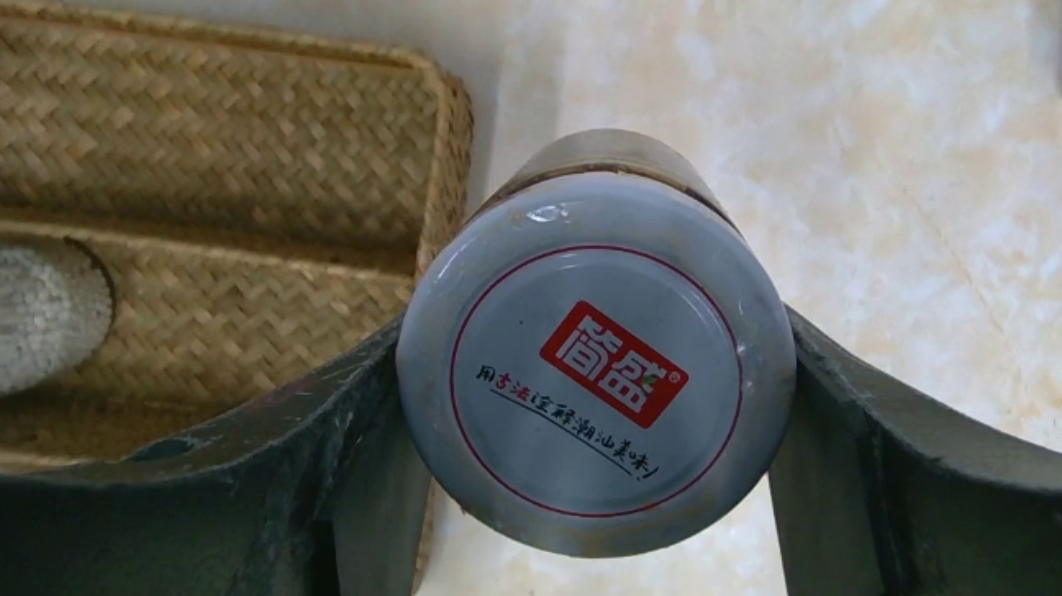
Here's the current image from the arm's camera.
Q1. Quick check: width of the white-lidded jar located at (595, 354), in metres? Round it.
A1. About 0.06 m

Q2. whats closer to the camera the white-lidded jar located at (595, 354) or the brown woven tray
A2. The white-lidded jar

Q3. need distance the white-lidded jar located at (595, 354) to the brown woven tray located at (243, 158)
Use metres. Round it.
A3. About 0.28 m

